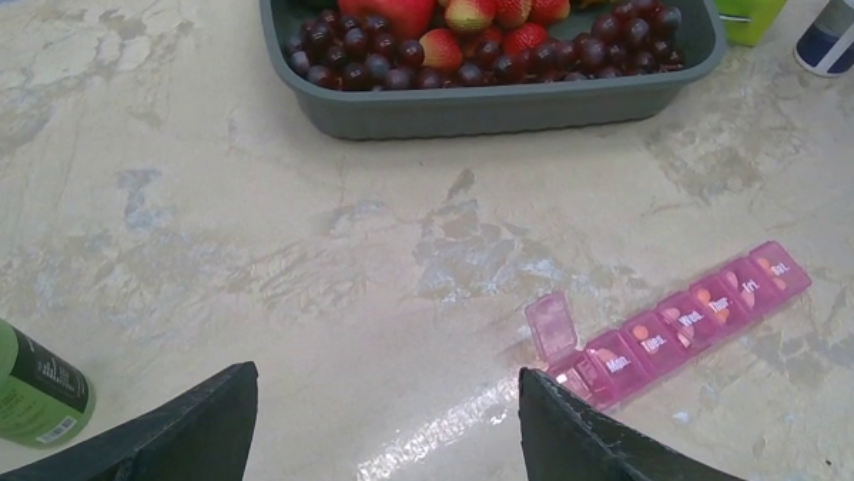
[request] fingers to the lid at pixel (x=548, y=317) how far
Report lengths in centimetres. Number only.
[reply] 20.4
[request] Project the fingertip-to-bottle at pixel (x=16, y=394) vector onto the approach axis: how long is it? Report lengths in centimetres. Number only.
[reply] 5.9
[request] What's the forward offset of the dark label at pixel (x=39, y=367) from the fingertips along the tool axis? Report lengths in centimetres. Number only.
[reply] 7.6
[request] What's the horizontal offset of the bottle at pixel (x=16, y=394) from the tool tip in this view? Report lengths in centimetres.
[reply] left by 18.5
[request] Is the dark label at pixel (x=39, y=367) positioned to the left or right of the gripper in this frame?
[reply] left
